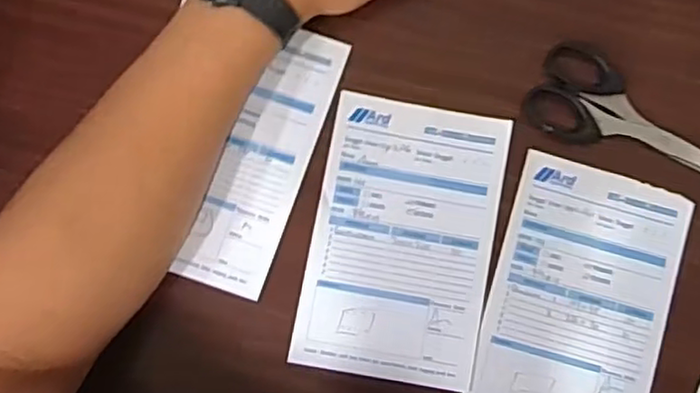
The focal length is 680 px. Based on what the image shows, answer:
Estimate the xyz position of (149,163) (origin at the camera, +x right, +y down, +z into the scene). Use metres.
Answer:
(-0.098, -0.016, 0.342)

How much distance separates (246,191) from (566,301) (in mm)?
200

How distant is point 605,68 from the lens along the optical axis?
1.340ft

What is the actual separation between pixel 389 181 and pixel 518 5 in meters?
0.136

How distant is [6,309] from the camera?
1.036 feet

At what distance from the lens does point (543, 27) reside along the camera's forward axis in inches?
16.48

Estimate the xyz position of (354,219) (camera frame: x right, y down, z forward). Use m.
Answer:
(0.004, 0.014, 0.401)

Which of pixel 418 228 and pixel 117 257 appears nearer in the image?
pixel 117 257

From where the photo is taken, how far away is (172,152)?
0.349 metres

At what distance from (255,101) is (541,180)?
178 millimetres

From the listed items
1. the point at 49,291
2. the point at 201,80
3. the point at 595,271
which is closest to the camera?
the point at 49,291

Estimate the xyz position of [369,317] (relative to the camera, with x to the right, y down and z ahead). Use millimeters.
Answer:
(12, 71, 391)

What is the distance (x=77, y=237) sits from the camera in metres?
0.327

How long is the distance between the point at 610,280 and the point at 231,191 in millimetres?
232

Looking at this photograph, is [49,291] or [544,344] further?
[544,344]

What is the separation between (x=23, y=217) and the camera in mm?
326

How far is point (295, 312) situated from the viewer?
15.32 inches

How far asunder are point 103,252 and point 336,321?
13.3cm

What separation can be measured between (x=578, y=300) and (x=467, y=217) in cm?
8.2

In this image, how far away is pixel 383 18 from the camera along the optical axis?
423 millimetres

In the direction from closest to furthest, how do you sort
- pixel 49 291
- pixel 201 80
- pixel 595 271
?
pixel 49 291
pixel 201 80
pixel 595 271

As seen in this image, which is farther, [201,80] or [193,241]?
[193,241]

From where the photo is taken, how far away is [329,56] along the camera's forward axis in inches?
16.48
